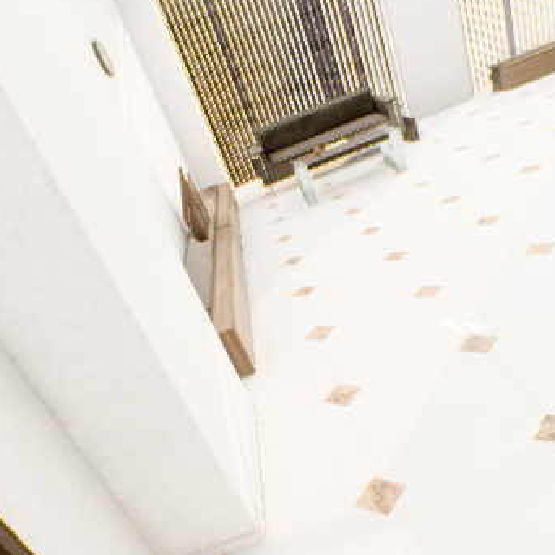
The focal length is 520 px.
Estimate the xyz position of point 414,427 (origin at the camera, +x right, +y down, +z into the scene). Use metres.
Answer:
(0.62, 0.68, 2.23)

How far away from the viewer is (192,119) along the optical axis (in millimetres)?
7668

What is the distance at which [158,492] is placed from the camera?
1838 mm

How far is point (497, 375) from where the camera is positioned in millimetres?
2337

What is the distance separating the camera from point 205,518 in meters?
1.90

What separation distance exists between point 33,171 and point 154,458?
99 cm

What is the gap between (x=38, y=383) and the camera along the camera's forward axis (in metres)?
1.65

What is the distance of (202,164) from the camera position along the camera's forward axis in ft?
25.8

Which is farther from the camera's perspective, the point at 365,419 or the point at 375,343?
the point at 375,343

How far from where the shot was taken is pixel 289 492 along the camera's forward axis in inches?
84.4

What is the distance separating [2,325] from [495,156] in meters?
5.02

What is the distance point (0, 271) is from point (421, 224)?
3539mm

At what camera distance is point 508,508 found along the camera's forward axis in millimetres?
1680

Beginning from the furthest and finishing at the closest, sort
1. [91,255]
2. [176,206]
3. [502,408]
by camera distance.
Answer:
[176,206] → [502,408] → [91,255]

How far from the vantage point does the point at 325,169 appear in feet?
25.3

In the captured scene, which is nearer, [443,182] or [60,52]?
[60,52]

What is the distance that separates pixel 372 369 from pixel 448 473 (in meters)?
0.89

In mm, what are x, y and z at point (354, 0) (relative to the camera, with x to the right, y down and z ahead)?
(8493, -28991, 60131)

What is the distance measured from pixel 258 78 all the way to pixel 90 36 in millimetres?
60321

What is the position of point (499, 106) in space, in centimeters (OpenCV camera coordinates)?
(302, -227, 730)

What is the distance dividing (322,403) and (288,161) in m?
4.96

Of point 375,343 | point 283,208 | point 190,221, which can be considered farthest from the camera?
point 283,208

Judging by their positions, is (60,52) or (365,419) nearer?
(60,52)
